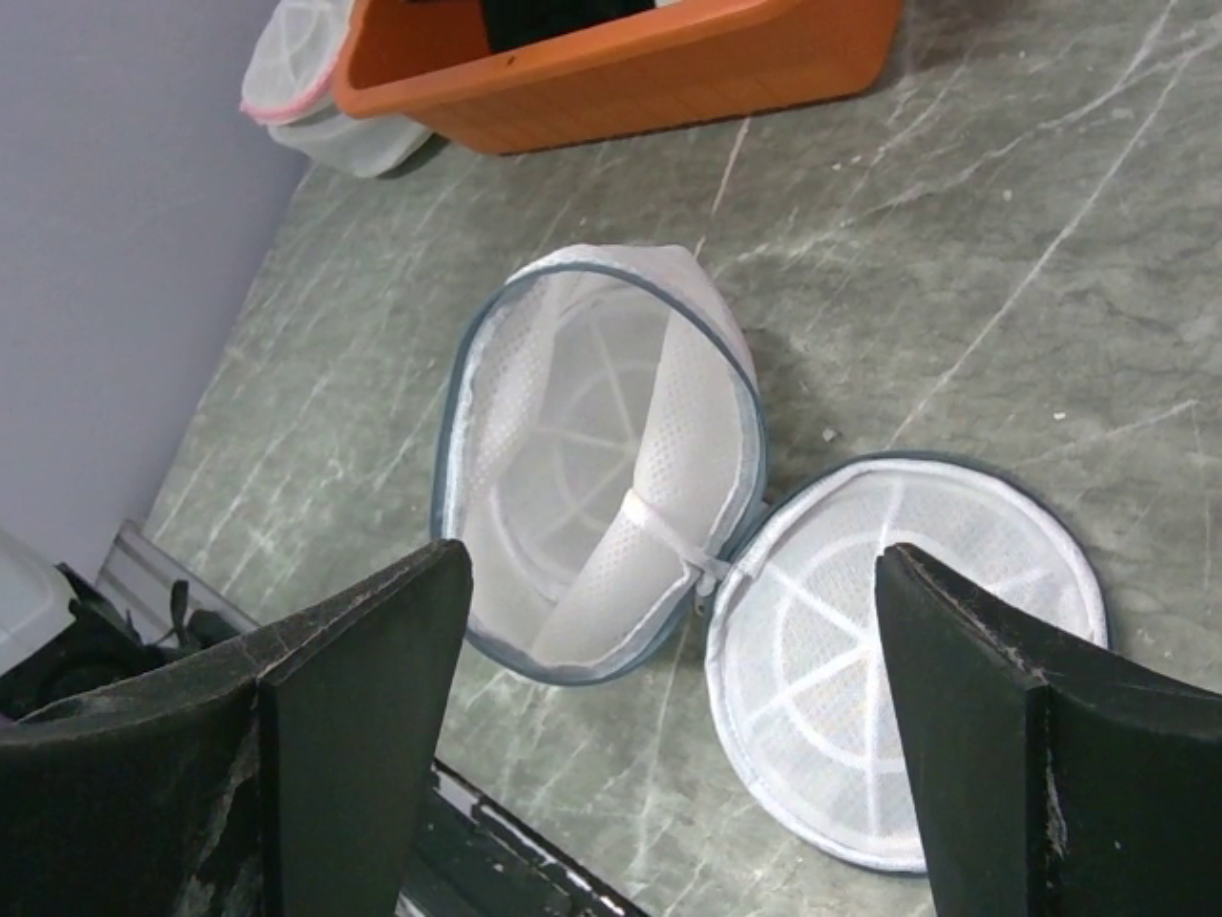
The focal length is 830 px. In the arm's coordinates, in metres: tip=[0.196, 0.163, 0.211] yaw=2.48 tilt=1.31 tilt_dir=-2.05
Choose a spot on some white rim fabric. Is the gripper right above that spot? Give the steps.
White rim fabric: at (799, 688)
Spot straight below the gripper: (995, 678)
Offset right in the image ~ -0.071 m
Offset up in the image ~ -0.001 m
Image right, in the arm's axes = (cos(yaw), sin(yaw)) = (cos(2.48), sin(2.48)) = (-0.789, 0.614)
Image up, in the arm's axes = (-sin(yaw), cos(yaw)) = (-0.614, -0.789)
Move = offset right * image right + offset up * image up = -0.071 * (-0.789, 0.614) + (-0.001) * (-0.614, -0.789) = (0.057, -0.043) m
Target = tip + move = (0.196, 0.163) + (0.057, -0.043) = (0.253, 0.120) m
Distance to move = sqrt(0.057**2 + (-0.043)**2) = 0.071 m
Lined up (within 0.02 m)? 0.071 >= 0.02, so no
